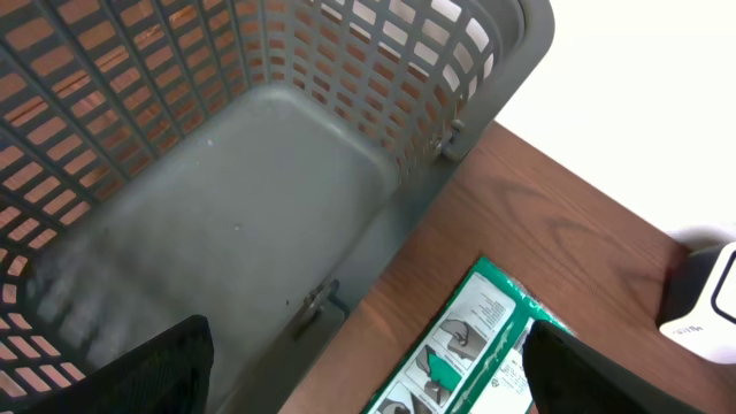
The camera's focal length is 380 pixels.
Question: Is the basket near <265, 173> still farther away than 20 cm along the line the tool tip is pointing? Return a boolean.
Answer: true

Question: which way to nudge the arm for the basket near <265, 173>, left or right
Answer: left

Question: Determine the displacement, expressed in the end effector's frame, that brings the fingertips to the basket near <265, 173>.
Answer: left 13.1 cm, down 9.2 cm, forward 36.0 cm

